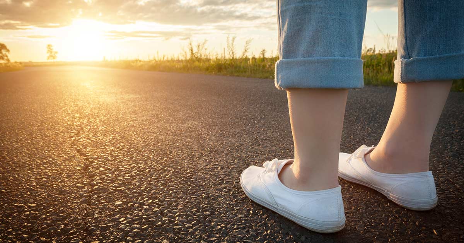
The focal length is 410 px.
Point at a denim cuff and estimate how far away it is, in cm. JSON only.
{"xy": [319, 73], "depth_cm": 65.8}
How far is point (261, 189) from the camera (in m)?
0.835
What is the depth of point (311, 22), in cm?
65.5
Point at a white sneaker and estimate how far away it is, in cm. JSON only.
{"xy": [292, 200], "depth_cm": 77.1}
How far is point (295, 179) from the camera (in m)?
0.780
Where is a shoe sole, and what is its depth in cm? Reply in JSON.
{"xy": [294, 216], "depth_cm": 76.7}
